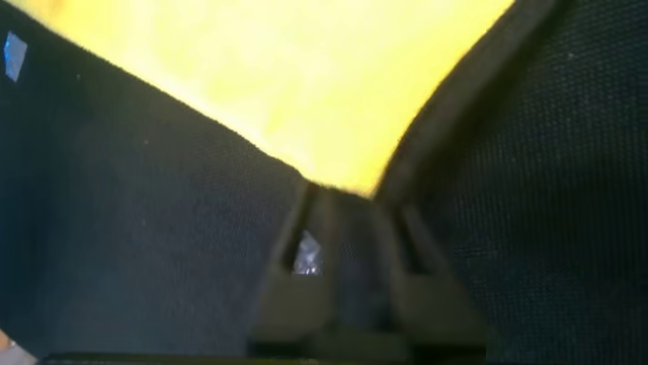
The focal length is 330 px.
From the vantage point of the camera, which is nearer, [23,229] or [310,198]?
[310,198]

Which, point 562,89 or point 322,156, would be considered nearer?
point 562,89

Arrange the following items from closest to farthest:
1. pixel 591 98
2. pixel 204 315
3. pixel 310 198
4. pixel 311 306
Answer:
pixel 311 306 < pixel 591 98 < pixel 310 198 < pixel 204 315

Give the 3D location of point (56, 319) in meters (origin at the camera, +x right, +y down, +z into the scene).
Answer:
(-0.189, 0.095, 0.231)

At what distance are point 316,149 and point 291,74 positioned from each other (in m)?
0.031

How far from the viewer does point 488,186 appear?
116mm

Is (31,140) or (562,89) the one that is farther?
(31,140)

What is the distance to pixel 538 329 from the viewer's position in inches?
4.72

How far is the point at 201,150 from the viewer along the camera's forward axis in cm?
15.6

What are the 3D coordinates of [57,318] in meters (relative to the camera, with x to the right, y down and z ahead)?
(-0.187, 0.094, 0.230)

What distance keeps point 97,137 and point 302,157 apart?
0.399ft

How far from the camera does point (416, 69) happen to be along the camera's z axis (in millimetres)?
113

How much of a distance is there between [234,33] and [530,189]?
0.412ft

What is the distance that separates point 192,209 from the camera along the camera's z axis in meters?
0.166

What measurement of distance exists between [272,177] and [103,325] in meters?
0.169

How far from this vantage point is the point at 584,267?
0.110 meters

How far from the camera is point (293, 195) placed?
0.475 ft

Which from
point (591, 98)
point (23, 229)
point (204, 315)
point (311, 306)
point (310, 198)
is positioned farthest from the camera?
point (23, 229)

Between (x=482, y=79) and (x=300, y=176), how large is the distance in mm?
78

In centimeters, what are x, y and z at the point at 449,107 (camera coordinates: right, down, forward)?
(4.4, -2.7, 11.4)

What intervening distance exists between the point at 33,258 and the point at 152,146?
14.3 centimetres

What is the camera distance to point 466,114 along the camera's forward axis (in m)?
0.113

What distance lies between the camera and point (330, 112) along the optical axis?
0.419ft
